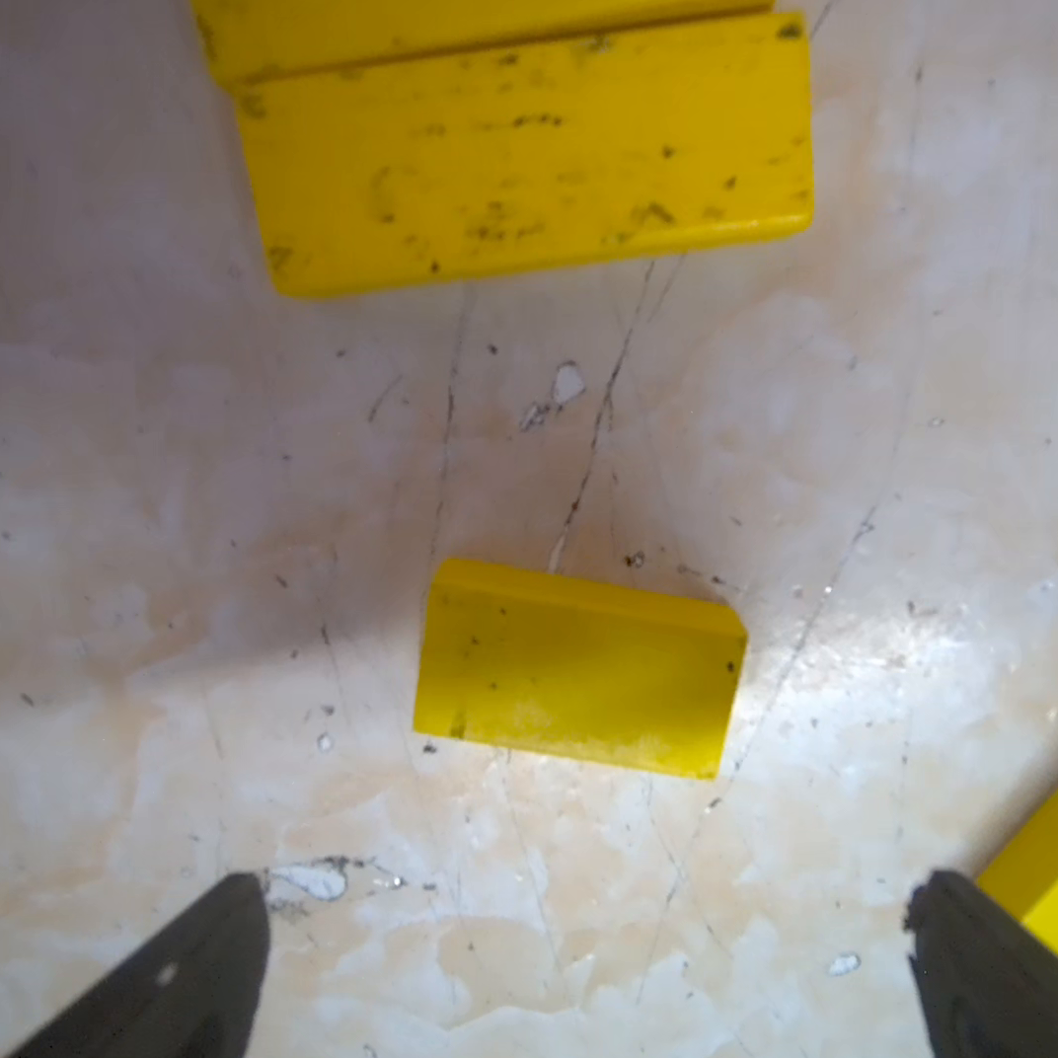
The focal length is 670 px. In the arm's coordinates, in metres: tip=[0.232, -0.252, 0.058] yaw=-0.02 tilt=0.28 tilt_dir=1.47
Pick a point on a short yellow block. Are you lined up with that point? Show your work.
Short yellow block: at (578, 668)
Going straight down, the gripper lands at: (583, 777)
Gap right in the picture ≈ 0.000 m
Gap up in the picture ≈ 0.021 m
Picture right, in the arm's axes = (cos(yaw), sin(yaw)) = (cos(-0.02), sin(-0.02)) = (1.000, -0.020)
Picture up, in the arm's axes = (-sin(yaw), cos(yaw)) = (0.020, 1.000)
Move = gap right × picture right + gap up × picture up = 0.000 × (1.000, -0.020) + 0.021 × (0.020, 1.000) = (0.000, 0.021) m
Goal = tip + move = (0.232, -0.252) + (0.000, 0.021) = (0.232, -0.231) m
Length of the move = √(0.000² + 0.021²) = 0.021 m
Lined up (within 0.02 m)? 0.021 ≥ 0.02, so no
